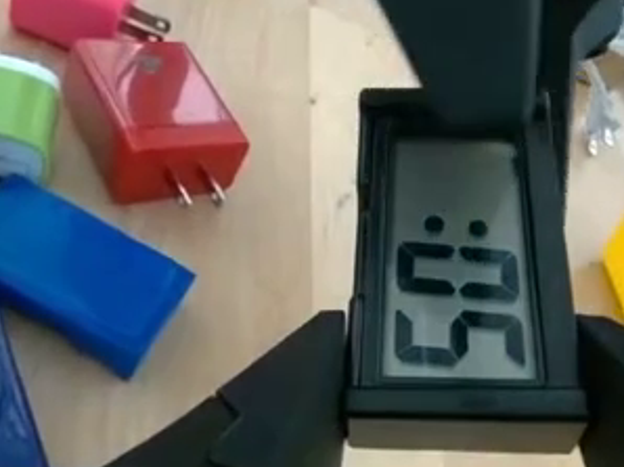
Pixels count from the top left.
### How far should the jaws open to grab the red plug at (156, 122)?
1) 5 cm
2) 4 cm
1

